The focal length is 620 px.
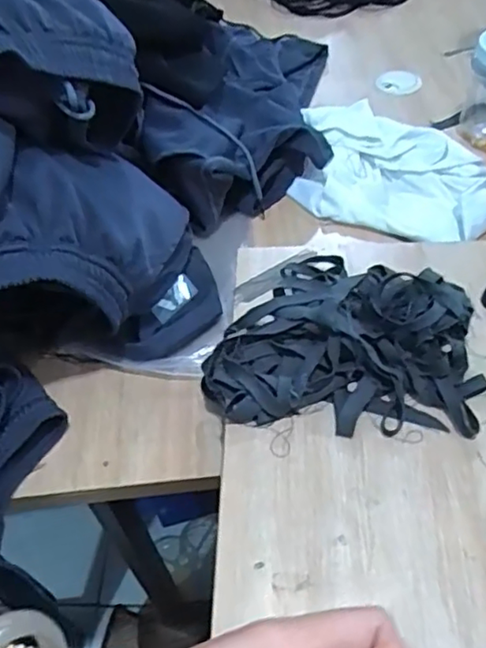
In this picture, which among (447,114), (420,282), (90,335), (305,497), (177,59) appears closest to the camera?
(305,497)

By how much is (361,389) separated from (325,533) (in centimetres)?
11.9

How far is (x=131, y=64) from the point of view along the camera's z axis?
20.29 inches

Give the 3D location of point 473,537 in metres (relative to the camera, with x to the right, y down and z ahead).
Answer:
(0.164, 0.152, 0.437)

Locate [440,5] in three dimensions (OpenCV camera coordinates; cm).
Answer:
(35.0, -56.4, 109.6)

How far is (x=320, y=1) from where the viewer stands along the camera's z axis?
42.17 inches

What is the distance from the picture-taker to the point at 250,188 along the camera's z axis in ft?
2.314

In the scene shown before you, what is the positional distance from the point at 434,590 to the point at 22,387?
0.377m

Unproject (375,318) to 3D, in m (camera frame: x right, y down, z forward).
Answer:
(0.111, -0.005, 0.517)

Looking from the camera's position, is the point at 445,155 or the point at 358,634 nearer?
the point at 358,634

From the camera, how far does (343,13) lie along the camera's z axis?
106.1 centimetres

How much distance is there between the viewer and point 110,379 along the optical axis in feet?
1.983

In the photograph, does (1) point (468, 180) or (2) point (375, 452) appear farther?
(1) point (468, 180)

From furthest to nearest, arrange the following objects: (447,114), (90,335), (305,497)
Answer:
(447,114)
(90,335)
(305,497)

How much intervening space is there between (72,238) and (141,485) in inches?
8.39

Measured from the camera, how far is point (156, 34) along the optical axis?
0.684 m

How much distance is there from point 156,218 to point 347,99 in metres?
0.476

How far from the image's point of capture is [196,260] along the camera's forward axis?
2.185 ft

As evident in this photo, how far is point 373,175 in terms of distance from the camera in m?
0.741

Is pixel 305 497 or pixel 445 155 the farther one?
pixel 445 155

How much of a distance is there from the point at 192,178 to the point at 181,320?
0.486ft

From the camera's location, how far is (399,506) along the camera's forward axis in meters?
0.456

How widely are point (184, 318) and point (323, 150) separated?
0.270m
